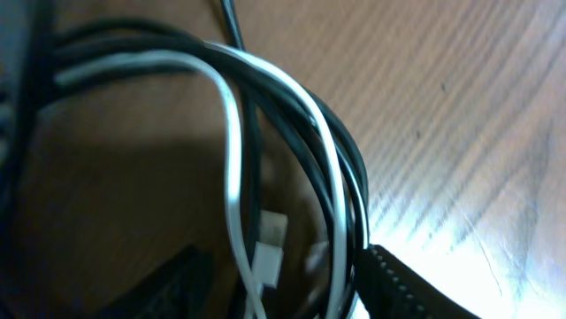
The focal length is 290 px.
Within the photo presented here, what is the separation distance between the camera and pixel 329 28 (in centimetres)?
12.2

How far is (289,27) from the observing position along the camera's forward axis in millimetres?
120

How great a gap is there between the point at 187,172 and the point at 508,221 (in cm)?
14.2

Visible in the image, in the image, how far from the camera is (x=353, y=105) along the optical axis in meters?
0.122

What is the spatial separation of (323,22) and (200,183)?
0.277 ft

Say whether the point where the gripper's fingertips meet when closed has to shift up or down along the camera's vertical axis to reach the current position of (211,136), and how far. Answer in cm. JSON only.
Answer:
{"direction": "up", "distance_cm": 4.3}

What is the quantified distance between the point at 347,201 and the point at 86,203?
9.9cm

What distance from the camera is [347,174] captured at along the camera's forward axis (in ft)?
0.341

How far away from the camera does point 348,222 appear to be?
10.1 centimetres

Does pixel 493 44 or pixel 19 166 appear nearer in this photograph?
pixel 19 166

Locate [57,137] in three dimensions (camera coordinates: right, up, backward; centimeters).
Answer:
(-8.7, 0.8, -10.9)

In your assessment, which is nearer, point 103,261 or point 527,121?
point 103,261

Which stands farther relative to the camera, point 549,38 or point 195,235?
point 549,38

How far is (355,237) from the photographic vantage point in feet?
0.341

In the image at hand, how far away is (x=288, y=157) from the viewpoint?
118mm

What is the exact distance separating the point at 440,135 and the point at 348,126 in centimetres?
4.2

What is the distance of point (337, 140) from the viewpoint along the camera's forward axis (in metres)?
0.106

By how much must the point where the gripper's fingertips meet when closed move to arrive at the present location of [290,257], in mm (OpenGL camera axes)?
(3, -6, -22)

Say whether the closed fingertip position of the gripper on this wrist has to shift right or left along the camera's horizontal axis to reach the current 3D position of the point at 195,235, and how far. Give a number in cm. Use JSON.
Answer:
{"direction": "left", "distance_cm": 3.4}

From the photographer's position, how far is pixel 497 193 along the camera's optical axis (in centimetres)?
12.8

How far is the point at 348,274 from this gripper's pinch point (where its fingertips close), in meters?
0.025

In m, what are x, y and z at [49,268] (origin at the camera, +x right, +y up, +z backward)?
(-0.089, -0.041, -0.107)

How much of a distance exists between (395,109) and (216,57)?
7.7 cm

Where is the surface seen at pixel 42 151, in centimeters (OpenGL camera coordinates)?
(-9.2, 0.3, -10.8)

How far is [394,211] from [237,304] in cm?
7.5
